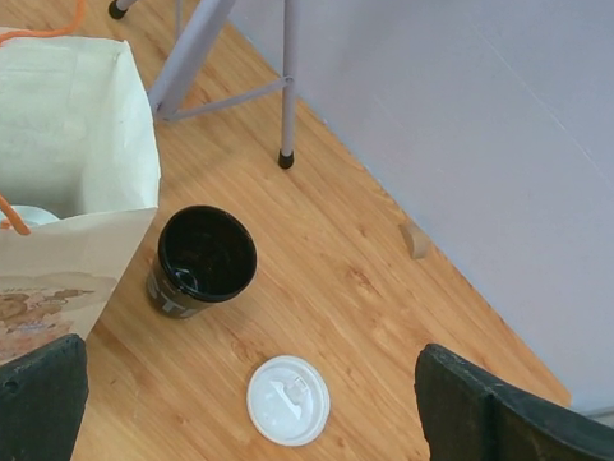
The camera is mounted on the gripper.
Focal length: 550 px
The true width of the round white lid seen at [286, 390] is 3.7 inches.
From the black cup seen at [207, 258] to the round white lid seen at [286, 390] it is 6.4 inches.
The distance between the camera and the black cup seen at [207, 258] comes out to 21.4 inches.
